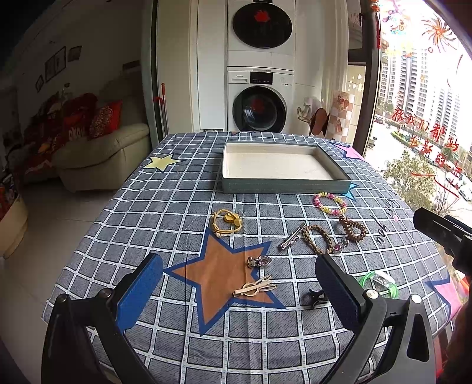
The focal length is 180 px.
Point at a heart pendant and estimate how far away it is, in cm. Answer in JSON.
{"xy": [259, 261], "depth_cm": 23.6}
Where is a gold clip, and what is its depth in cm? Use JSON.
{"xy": [255, 287], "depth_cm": 20.9}
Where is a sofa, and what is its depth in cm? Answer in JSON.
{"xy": [103, 154], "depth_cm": 96.2}
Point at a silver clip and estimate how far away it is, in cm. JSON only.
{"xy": [291, 240], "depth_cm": 26.7}
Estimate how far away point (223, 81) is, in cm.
134.5
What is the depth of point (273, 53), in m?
1.15
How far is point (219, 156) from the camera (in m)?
0.51
